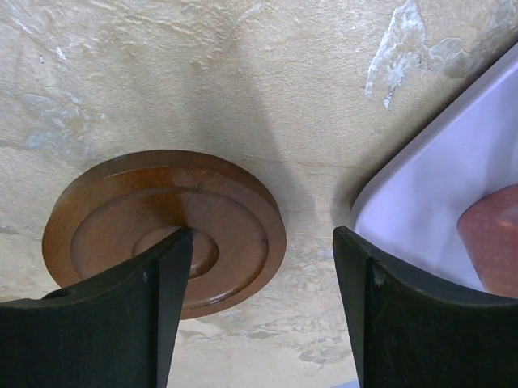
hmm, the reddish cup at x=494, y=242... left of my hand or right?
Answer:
Right.
